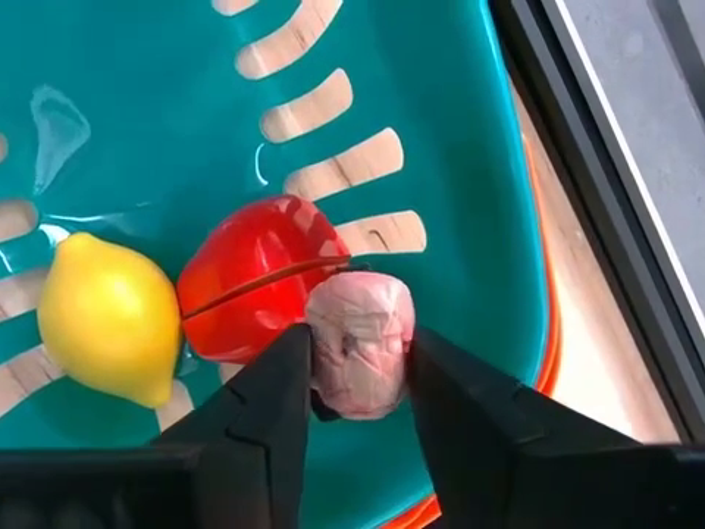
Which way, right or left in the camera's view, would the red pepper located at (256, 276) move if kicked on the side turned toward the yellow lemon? Right
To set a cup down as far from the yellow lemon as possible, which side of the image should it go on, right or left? Right
